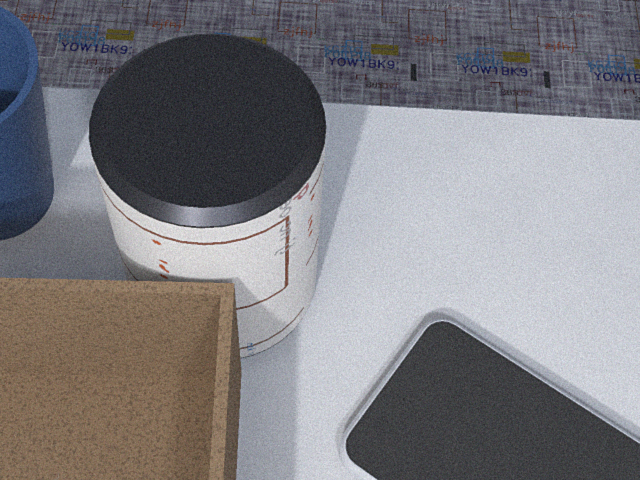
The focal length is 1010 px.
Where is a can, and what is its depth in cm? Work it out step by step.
Location: (216, 174)
Endpoints: (100, 186), (320, 202)
Apparent span = sqrt((320 - 100)^2 + (202 - 186)^2) = 221 px
Actual span ≈ 7.1 cm
Distance = focal length * actual span / apparent span = 1010 * 7.1 / 221 = 32.4 cm
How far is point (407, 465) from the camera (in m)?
0.364
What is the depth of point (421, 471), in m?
0.363
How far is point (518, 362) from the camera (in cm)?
38.7
